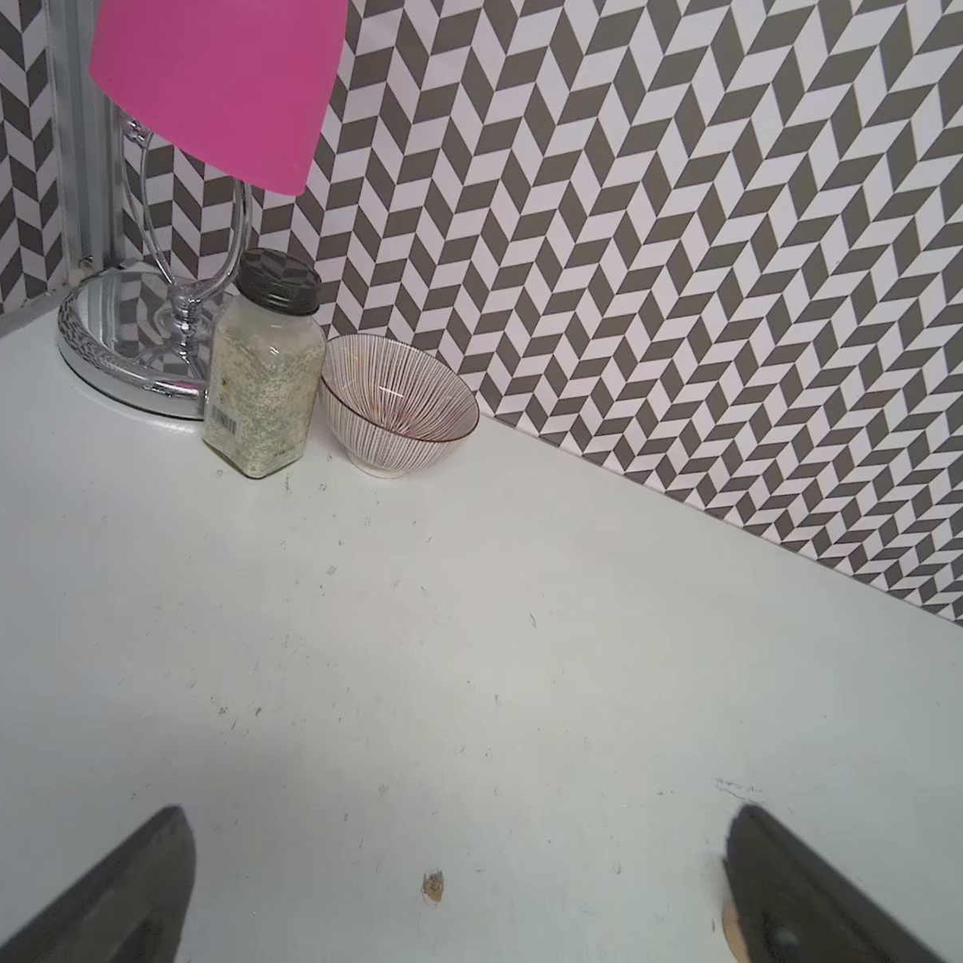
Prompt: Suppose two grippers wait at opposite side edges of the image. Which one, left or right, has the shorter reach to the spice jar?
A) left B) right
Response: A)

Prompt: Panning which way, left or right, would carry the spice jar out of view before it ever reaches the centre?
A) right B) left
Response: A)

